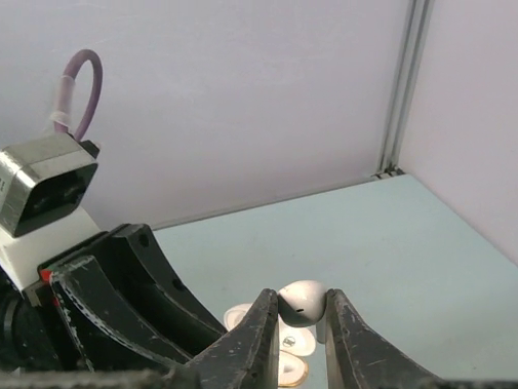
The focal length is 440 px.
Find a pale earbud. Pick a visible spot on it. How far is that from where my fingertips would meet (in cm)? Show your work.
Where the fingertips would meet: pixel (302, 300), depth: about 14.9 cm
Pale earbud: pixel (302, 295), depth: about 14.6 cm
Forward = object depth - fingertip depth = 14.6 - 14.9 = -0.3 cm
Right of the fingertips: about 0.0 cm
Down from the fingertips: about -0.2 cm
Straight-line distance = sqrt(forward^2 + right^2 + down^2) = sqrt((-0.3)^2 + 0.0^2 + (-0.2)^2) = 0.4 cm
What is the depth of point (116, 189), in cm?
75.9
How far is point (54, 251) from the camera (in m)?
0.228
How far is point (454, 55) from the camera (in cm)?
75.9
